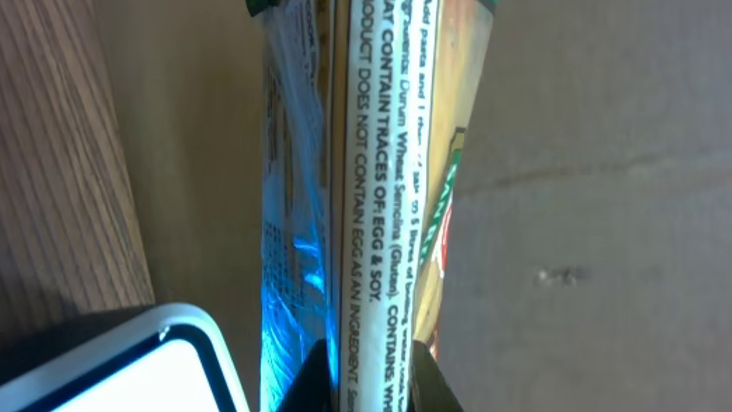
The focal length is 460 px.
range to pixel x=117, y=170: 10 inches
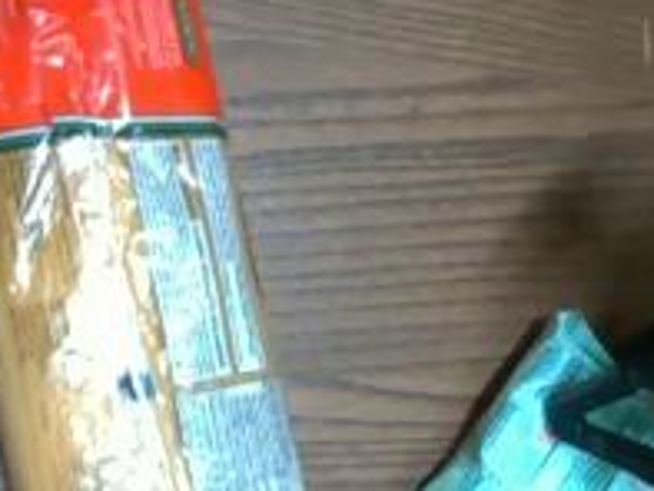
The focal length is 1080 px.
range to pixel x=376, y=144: 16 inches
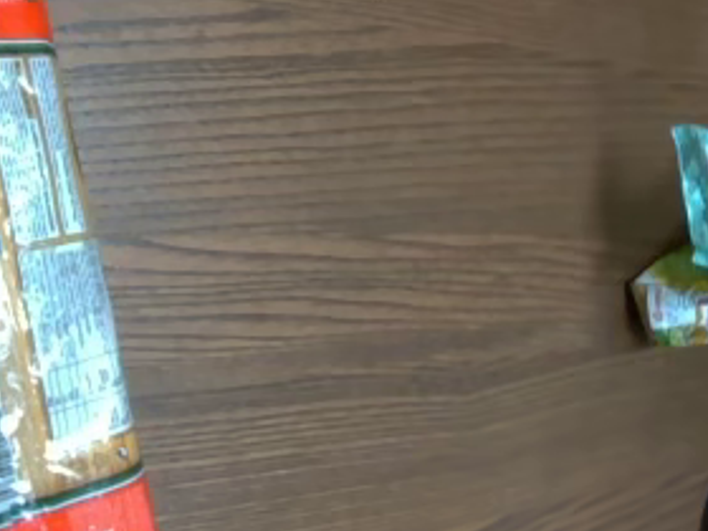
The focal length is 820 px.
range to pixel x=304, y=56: 17 inches
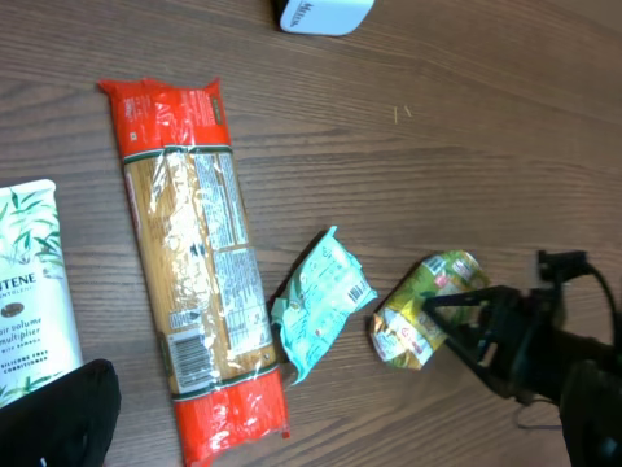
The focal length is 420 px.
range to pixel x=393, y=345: 15 inches
